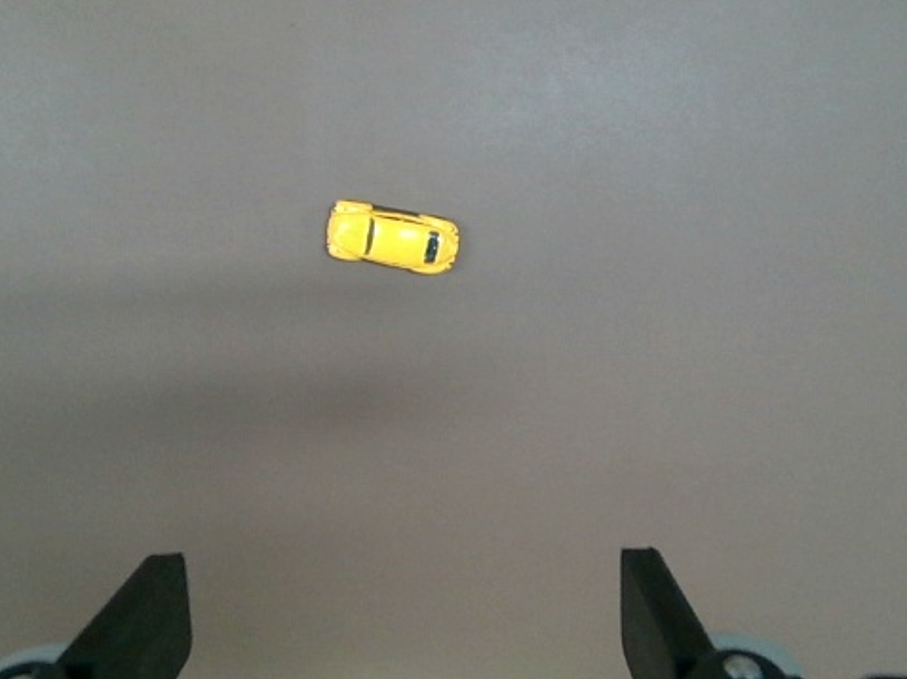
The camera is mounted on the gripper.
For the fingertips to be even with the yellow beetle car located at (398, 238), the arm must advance 16.5 in.
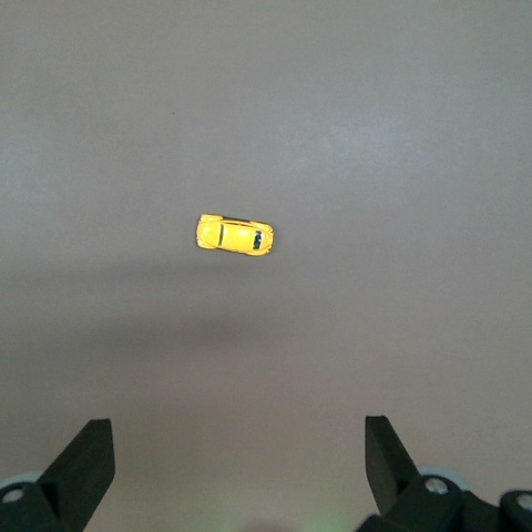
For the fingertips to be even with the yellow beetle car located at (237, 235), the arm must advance 16.5 in.
